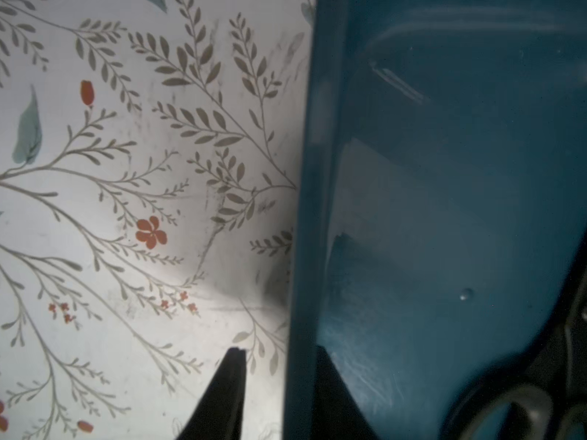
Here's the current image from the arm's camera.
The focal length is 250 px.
**What is the Euclidean distance between the spot at pixel 377,275 and the spot at pixel 32,358 in millimetres? No need to be exact. Don't use digits.**
one hundred seventy-two millimetres

**what is distance of the spot at pixel 175,278 to the camera
Answer in millimetres. No need to be exact. Don't use digits.**
one hundred twelve millimetres

**Camera-to-spot at pixel 19,127 range in millimetres? No need to be exact. Don't use digits.**
one hundred millimetres

**I want to know how far the spot at pixel 150,63 is from the spot at pixel 175,278. Answer in millimetres. No need to be exact. Don't use digits.**
ninety millimetres

**How far is the spot at pixel 32,358 from me, looking through this camera in millimetres? No need to be exact. Don't use digits.**
one hundred twelve millimetres

**How far do you reckon the spot at pixel 188,387 is from the spot at pixel 19,127 in millimetres? No need to be exact. Don't use digits.**
one hundred thirty-eight millimetres

